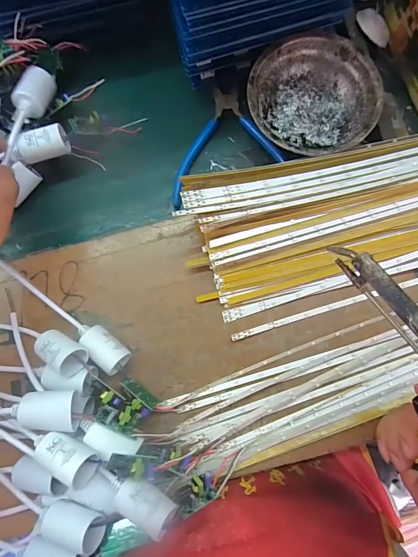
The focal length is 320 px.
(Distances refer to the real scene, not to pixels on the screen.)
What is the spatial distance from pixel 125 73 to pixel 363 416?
463 mm

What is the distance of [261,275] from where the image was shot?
12.47 inches

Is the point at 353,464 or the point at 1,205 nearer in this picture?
the point at 1,205

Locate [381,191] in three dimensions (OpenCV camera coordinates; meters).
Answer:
(0.155, -0.078, 0.290)

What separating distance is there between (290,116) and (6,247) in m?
0.33

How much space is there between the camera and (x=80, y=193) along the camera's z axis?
0.35m

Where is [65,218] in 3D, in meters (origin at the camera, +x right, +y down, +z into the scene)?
(-0.155, -0.065, 0.348)

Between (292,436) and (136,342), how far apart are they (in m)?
0.17

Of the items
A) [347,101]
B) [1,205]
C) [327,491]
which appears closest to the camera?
[1,205]

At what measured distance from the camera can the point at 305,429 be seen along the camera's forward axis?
0.30 metres

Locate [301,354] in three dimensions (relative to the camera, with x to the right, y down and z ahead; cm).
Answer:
(9.0, 7.5, 31.6)

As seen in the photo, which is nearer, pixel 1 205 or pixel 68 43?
pixel 1 205

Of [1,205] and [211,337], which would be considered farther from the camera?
[211,337]

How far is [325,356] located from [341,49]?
0.31 metres

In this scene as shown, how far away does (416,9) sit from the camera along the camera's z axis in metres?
0.30

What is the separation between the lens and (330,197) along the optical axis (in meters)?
0.29

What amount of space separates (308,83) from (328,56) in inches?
1.16

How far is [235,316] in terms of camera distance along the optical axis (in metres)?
0.32

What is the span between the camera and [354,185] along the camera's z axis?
0.29 meters

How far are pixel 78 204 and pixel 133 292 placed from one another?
4.51 inches

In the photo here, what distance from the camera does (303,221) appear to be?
0.962ft

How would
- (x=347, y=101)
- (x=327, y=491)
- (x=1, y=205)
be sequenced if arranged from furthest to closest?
(x=347, y=101), (x=327, y=491), (x=1, y=205)

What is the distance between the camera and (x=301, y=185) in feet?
0.96
